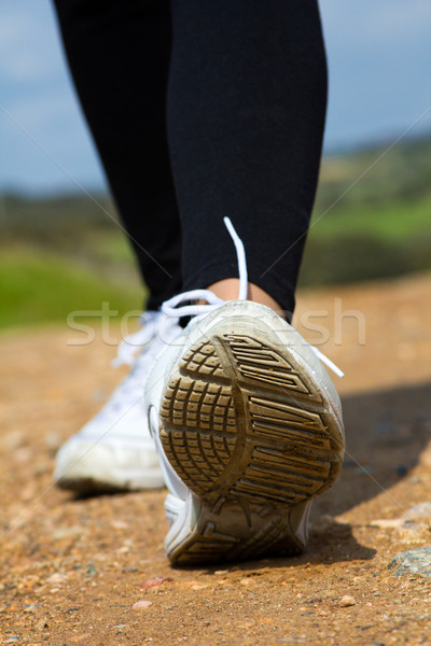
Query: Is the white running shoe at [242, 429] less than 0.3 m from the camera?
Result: No
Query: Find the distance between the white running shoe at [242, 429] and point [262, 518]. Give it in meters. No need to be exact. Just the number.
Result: 0.06
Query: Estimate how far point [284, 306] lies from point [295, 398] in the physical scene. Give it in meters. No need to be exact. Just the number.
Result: 0.06
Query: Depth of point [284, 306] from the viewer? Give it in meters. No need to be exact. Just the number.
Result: 0.52
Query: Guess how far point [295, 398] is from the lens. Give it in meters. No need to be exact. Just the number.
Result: 0.47
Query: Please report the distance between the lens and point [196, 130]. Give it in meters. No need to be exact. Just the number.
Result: 0.53
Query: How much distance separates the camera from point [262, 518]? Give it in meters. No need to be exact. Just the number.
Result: 0.51
